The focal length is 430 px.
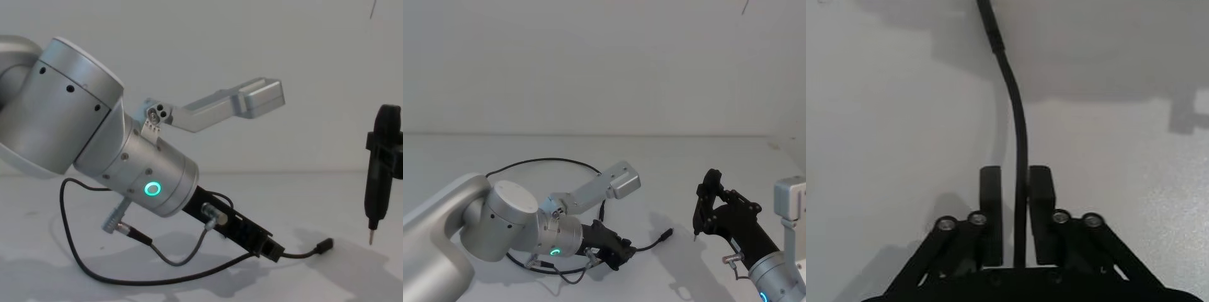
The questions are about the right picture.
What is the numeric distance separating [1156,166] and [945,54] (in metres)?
0.109

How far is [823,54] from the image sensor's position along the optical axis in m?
0.199

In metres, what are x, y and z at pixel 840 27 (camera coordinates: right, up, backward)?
(-0.080, 0.060, -0.203)

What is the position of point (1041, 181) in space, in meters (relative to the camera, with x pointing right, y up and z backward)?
(0.013, -0.011, -0.164)

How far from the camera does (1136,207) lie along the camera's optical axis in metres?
0.186

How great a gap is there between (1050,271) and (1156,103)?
0.116 m

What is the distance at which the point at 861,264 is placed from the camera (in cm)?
17.3

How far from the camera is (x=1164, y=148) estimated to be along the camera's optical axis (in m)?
0.194

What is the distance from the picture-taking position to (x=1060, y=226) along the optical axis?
0.493 feet

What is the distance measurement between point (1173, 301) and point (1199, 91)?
126 mm

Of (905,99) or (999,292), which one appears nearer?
(999,292)

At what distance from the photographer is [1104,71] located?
0.203 meters

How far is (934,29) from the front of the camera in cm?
20.5

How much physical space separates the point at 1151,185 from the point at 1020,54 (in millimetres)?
84

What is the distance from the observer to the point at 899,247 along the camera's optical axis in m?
0.176

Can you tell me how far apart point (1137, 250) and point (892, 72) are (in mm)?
133

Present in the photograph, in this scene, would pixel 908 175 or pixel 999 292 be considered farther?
pixel 908 175

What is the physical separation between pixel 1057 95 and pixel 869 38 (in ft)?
0.305

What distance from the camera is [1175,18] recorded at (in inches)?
8.43

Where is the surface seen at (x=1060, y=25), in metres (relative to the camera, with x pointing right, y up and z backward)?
(0.026, 0.061, -0.209)

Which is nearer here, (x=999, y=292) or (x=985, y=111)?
(x=999, y=292)
